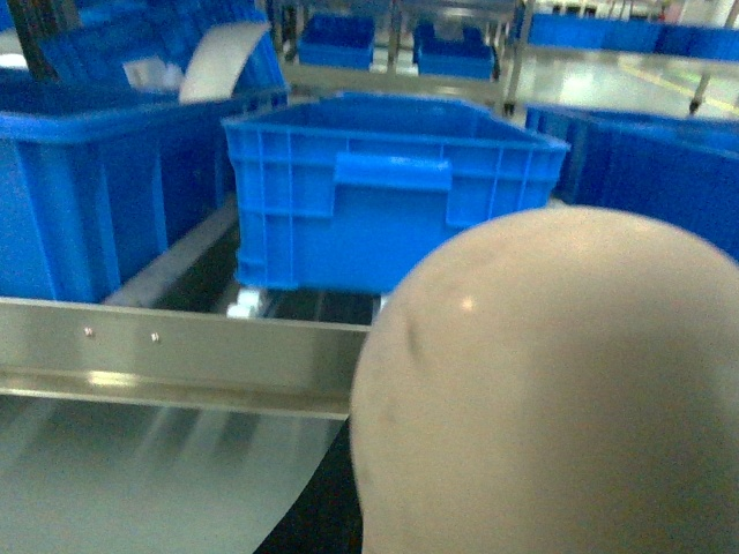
Input: Please compute the straight-line distance between the beige tray at (x=554, y=394) and pixel (x=641, y=483).
Output: Roughly 1.6 cm.
Input: Of the beige tray at (x=554, y=394) and pixel (x=611, y=132), which lies nearer to the camera?
Output: The beige tray at (x=554, y=394).
Input: distance from camera to pixel (x=470, y=283)?
Output: Roughly 7.5 cm.
Input: Camera-to-pixel (x=472, y=169) range?
Output: Roughly 42.8 cm.
Input: Guess how far pixel (x=165, y=54) is from the lens.
Output: Roughly 82.6 cm.
Input: Give the depth of pixel (x=607, y=244) relative to the camera.
Output: Roughly 7.4 cm.
